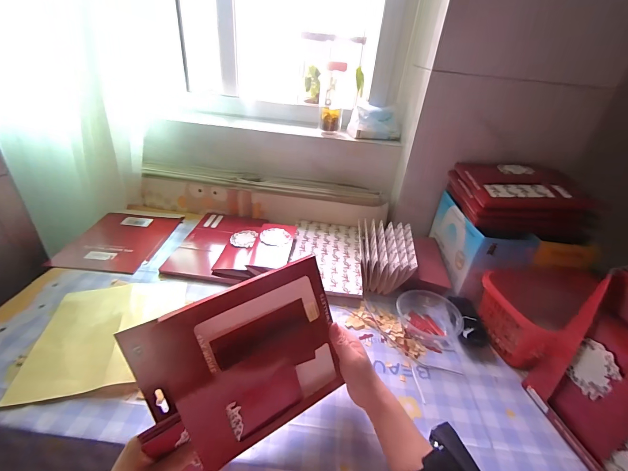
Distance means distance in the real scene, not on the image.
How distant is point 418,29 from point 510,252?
2.006 ft

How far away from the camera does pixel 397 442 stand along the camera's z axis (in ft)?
1.180

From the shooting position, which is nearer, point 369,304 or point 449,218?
point 369,304

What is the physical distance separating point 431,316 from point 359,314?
14.2 cm

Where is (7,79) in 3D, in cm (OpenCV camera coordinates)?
(-70.7, -36.0, 70.8)

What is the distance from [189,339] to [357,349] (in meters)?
0.210

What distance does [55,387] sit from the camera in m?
0.421

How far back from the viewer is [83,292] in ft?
1.868

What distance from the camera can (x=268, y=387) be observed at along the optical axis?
38.1 centimetres

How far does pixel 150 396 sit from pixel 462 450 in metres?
0.376

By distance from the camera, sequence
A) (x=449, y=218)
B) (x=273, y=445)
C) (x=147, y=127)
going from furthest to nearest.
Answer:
(x=147, y=127) → (x=449, y=218) → (x=273, y=445)

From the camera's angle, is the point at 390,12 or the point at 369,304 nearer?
the point at 369,304

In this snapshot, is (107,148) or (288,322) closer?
(288,322)

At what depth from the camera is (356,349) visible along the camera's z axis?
40.6 centimetres

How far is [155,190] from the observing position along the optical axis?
83.0cm

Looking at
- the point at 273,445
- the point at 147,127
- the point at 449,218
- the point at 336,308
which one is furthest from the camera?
the point at 147,127

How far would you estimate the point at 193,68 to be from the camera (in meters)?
0.922

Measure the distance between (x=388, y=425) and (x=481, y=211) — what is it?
422 mm

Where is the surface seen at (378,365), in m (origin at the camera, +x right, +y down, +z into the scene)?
(0.108, 0.216, 0.509)

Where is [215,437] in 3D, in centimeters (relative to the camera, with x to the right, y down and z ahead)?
(-11.2, 22.9, 34.8)

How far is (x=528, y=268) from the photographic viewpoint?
1.898ft

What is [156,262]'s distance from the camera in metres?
0.667

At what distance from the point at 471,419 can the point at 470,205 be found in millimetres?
379
